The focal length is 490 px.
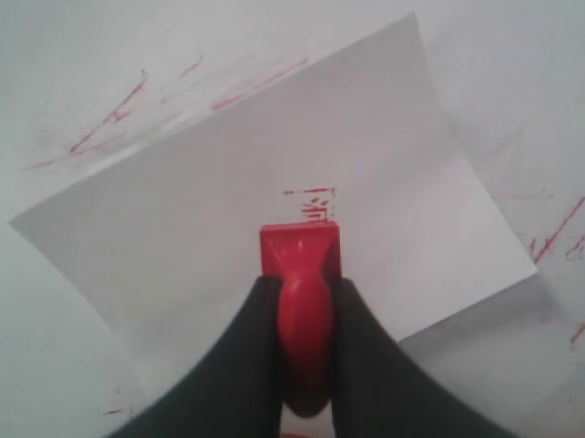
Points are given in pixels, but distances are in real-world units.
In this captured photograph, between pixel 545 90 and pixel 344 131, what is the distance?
0.077 m

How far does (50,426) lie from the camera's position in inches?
7.16

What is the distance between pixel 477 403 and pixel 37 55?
0.207 metres

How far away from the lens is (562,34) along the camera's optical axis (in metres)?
0.184

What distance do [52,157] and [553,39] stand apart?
0.633 feet

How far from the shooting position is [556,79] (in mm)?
183

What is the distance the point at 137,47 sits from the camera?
0.185 metres

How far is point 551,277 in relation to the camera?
0.181 meters

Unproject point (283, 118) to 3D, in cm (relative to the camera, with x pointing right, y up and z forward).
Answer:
(-0.3, 3.8, 18.4)

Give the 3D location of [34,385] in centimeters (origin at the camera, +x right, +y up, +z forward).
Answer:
(-9.3, -6.0, 18.2)

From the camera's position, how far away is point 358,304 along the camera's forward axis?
10.3 centimetres

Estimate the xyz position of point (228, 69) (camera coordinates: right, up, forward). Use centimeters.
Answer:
(-2.4, 5.7, 18.5)

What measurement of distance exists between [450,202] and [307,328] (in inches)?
4.07

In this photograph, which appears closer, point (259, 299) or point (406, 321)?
point (259, 299)

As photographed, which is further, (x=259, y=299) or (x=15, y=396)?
(x=15, y=396)

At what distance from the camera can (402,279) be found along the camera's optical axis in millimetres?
181

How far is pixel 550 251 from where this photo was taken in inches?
7.13

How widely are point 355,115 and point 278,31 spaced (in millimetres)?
44

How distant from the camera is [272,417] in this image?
0.101 meters

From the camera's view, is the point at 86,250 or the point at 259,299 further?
the point at 86,250

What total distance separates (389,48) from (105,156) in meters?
0.114
